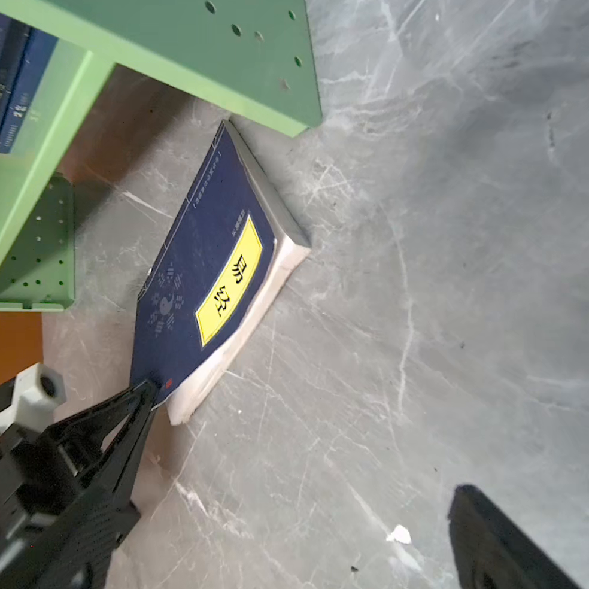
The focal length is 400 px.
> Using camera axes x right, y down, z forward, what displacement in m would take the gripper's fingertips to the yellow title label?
(-0.032, -0.046, 0.177)
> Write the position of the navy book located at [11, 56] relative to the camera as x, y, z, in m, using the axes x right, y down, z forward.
(-0.140, -0.108, 0.211)
